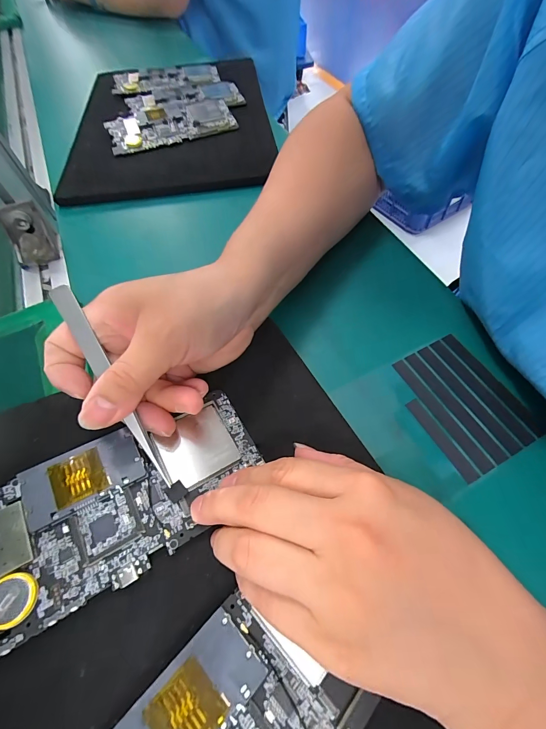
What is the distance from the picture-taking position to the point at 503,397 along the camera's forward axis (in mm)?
227

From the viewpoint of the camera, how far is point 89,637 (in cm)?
15.0

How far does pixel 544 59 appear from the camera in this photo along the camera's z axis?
0.520 ft

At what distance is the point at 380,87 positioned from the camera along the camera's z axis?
241 millimetres

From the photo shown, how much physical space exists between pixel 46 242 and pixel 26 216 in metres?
0.028

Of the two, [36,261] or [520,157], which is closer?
[520,157]

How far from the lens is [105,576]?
15.5cm

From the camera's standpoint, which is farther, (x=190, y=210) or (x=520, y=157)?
(x=190, y=210)

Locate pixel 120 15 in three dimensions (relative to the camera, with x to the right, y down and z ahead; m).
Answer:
(-0.352, -0.802, 0.741)

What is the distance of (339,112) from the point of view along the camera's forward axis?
0.895 ft

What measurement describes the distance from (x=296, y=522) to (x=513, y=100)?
24.5 centimetres

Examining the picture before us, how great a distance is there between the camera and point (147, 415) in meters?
0.178

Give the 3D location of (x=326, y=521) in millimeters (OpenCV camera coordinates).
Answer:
(21, 61, 125)

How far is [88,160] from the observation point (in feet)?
1.284

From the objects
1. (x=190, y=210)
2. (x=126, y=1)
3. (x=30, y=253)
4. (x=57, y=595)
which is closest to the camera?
(x=57, y=595)

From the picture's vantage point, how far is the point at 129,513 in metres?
0.171

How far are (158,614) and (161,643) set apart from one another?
0.012m

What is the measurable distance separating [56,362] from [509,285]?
0.910 feet

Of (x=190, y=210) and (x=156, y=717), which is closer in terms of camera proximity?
(x=156, y=717)

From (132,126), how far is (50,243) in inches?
8.16

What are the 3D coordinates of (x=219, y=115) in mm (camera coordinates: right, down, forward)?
(-69, -320, 414)

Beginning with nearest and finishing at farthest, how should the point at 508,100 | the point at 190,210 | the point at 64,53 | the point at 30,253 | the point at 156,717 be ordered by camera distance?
the point at 156,717, the point at 508,100, the point at 30,253, the point at 190,210, the point at 64,53

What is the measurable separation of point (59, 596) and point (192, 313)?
14.7 centimetres
